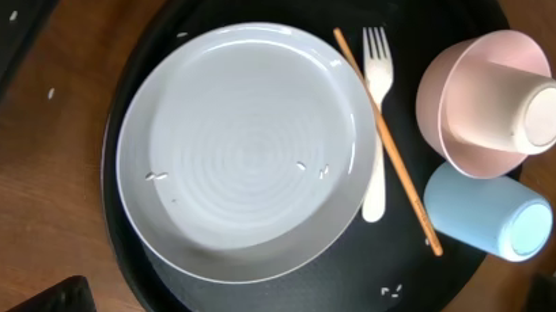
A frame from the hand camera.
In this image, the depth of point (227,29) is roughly 28.7 centimeters.
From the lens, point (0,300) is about 29.9 centimeters away.
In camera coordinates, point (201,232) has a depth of 33.0 centimeters.
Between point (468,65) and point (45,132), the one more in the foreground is point (45,132).
